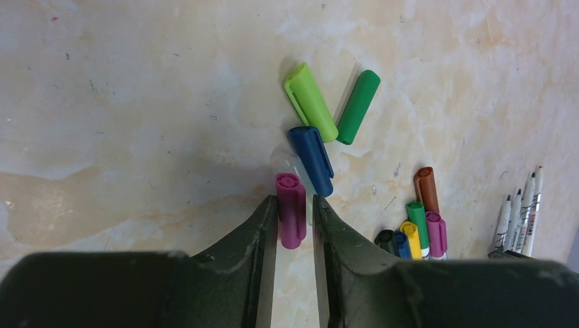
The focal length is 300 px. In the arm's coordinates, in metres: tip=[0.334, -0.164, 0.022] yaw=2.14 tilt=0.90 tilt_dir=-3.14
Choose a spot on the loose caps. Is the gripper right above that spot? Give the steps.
Loose caps: at (311, 102)
Where the gripper would land: (294, 202)
Offset right in the image ≈ 0.007 m
Offset up in the image ≈ 0.049 m
Image right, in the arm's axes = (cos(yaw), sin(yaw)) = (cos(2.14), sin(2.14)) = (-0.539, 0.842)
Image up, in the arm's axes = (-sin(yaw), cos(yaw)) = (-0.842, -0.539)
Move = offset right × image right + offset up × image up = 0.007 × (-0.539, 0.842) + 0.049 × (-0.842, -0.539) = (-0.045, -0.021) m
Goal = tip + move = (0.334, -0.164) + (-0.045, -0.021) = (0.289, -0.185) m
Distance to move = √((-0.045)² + (-0.021)²) = 0.050 m
Lined up (within 0.02 m)? 0.050 ≥ 0.02, so no
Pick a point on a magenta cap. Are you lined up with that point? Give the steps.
Magenta cap: at (290, 219)
Where the gripper would land: (294, 202)
Offset right in the image ≈ -0.005 m
Offset up in the image ≈ -0.008 m
Image right, in the arm's axes = (cos(yaw), sin(yaw)) = (cos(2.14), sin(2.14)) = (-0.539, 0.842)
Image up, in the arm's axes = (-sin(yaw), cos(yaw)) = (-0.842, -0.539)
Move = offset right × image right + offset up × image up = -0.005 × (-0.539, 0.842) + (-0.008) × (-0.842, -0.539) = (0.009, 0.000) m
Goal = tip + move = (0.334, -0.164) + (0.009, 0.000) = (0.343, -0.164) m
Distance to move = √(0.009² + 0.000²) = 0.009 m
Lined up (within 0.02 m)? 0.009 < 0.02, so yes
